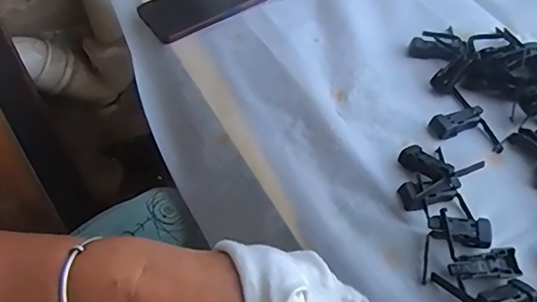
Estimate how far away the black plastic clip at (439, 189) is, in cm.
40.2
